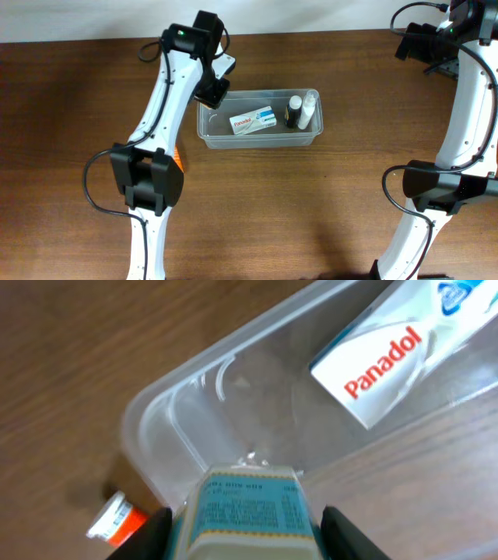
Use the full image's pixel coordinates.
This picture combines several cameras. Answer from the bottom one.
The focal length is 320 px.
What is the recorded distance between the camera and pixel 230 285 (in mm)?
197

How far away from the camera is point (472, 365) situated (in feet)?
0.681

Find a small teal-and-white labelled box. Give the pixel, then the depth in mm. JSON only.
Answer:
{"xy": [242, 519], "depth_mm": 72}

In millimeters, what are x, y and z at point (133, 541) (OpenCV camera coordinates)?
(-27, 28, 73)

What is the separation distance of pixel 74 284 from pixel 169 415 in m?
0.105

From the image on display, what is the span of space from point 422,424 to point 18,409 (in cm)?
29.4

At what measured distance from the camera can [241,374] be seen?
21.6 centimetres

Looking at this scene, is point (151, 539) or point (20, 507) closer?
point (151, 539)

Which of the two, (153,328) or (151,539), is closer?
(151,539)

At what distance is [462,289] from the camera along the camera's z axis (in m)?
0.161

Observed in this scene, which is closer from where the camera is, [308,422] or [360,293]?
[360,293]

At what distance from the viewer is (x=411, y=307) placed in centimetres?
16.7

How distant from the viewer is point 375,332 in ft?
0.566

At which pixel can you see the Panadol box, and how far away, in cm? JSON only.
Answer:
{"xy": [397, 363], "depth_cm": 17.7}

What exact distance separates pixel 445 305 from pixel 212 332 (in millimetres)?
135

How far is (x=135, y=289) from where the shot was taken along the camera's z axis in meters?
0.200

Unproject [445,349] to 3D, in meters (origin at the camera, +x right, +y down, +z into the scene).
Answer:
(0.109, -0.039, 0.173)

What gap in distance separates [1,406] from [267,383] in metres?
0.197

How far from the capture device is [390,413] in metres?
0.221
